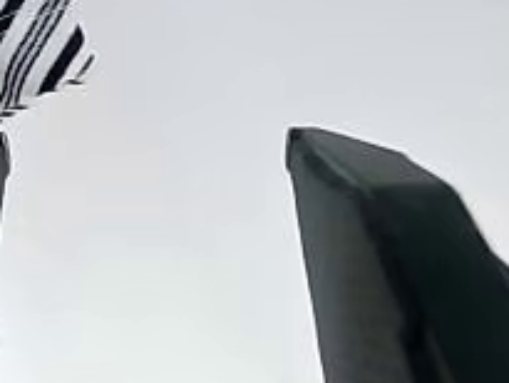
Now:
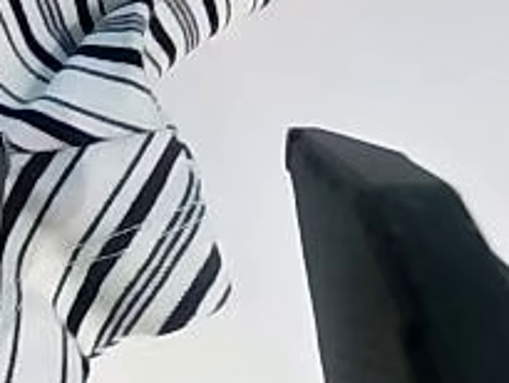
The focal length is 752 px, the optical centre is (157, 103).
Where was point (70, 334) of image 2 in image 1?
out of view
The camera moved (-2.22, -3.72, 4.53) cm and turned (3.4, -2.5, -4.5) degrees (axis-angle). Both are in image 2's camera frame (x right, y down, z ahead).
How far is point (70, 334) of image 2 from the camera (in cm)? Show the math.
In image 1: out of view, so can't triangulate
Depth by eye ≈ 13.9 cm
